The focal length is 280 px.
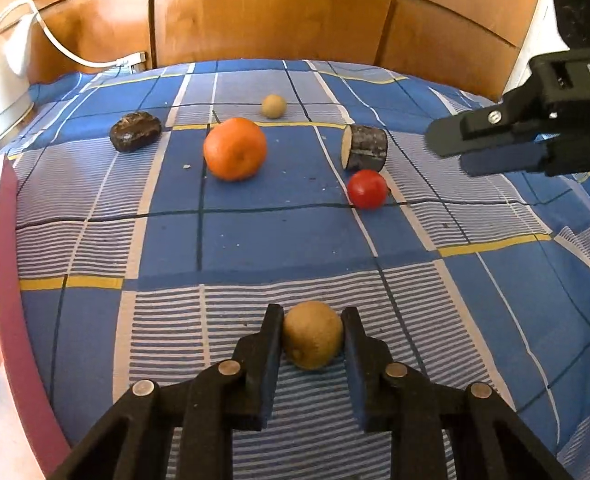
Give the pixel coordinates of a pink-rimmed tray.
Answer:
[8, 270]

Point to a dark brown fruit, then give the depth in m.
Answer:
(135, 131), 0.180 m

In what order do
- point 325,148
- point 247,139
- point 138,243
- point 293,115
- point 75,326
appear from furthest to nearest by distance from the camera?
1. point 293,115
2. point 325,148
3. point 247,139
4. point 138,243
5. point 75,326

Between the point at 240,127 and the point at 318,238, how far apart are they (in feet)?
0.271

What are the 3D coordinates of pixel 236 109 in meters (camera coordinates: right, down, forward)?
(-0.057, -0.124, 0.248)

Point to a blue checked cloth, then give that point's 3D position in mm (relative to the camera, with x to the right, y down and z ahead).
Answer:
[266, 242], at (-15, 1, 151)

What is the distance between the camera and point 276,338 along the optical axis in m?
0.093

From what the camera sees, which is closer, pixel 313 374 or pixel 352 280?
pixel 313 374

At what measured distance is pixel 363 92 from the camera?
32.0 cm

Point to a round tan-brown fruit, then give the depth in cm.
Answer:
(312, 341), 9.7 cm

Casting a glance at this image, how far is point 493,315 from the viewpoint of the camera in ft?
0.431

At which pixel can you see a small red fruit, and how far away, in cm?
(367, 189), 16.4 cm

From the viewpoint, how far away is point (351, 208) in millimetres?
177

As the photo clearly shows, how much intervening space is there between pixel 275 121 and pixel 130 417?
0.799 feet

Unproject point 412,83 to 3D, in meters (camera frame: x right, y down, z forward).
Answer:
(0.172, -0.234, 0.350)

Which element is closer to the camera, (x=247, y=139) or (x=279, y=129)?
(x=247, y=139)

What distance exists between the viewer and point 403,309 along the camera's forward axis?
5.19 inches

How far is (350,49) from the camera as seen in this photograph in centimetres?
40.1

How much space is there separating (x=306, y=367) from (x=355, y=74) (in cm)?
40.6

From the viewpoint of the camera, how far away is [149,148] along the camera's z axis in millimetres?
196

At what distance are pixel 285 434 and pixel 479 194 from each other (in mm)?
241

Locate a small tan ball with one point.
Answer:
(274, 106)

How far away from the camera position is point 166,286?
0.124 m
